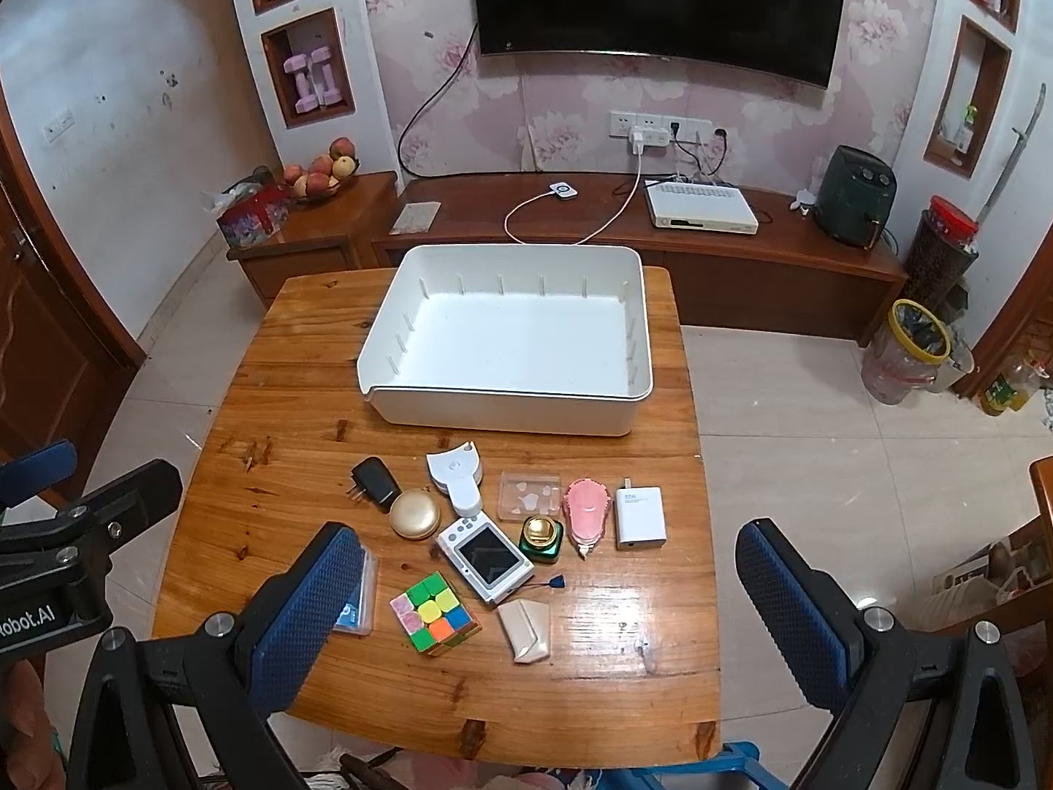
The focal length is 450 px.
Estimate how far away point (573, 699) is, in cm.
32.8
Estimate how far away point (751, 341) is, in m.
1.40
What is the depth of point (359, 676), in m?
0.34
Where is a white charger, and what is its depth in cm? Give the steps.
Position in the image: (638, 506)
Endpoints: (615, 514), (663, 512)
Size in the image = √((663 - 615)² + (514 - 512)²) = 48 px
Physical size ≈ 4.5 cm
Distance = focal length · physical size / size in the image = 450 · 4.5 / 48 = 42.2 cm
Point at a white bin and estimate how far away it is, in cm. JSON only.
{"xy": [508, 337], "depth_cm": 56.9}
